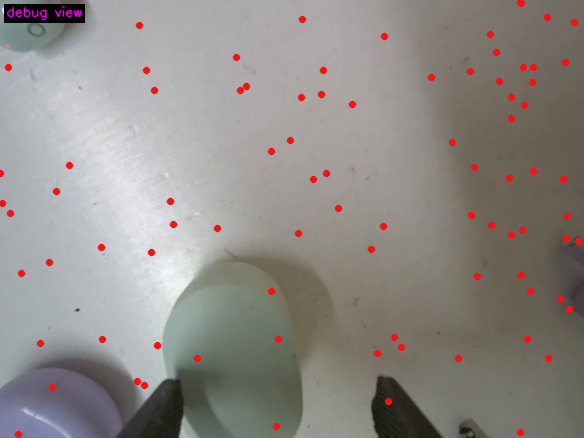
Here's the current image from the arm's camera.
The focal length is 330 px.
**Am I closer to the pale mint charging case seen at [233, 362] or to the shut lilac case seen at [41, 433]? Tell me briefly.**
That's the pale mint charging case.

